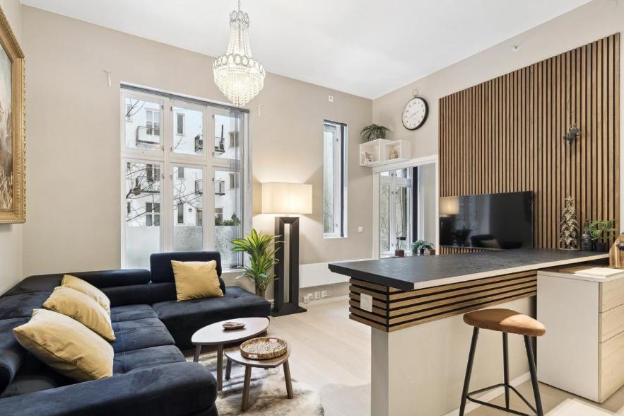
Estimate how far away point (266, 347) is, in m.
2.258
